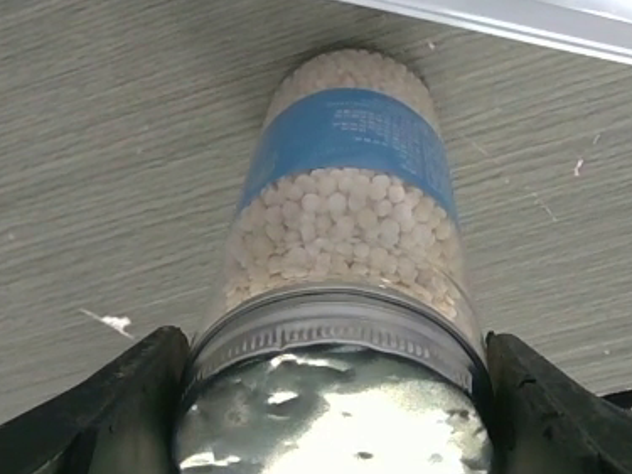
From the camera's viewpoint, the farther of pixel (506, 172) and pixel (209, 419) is pixel (506, 172).
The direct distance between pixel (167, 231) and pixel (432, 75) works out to 114 mm.
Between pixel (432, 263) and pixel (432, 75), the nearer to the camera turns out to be pixel (432, 263).
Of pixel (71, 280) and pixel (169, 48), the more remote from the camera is pixel (71, 280).
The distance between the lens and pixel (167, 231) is 279 mm.
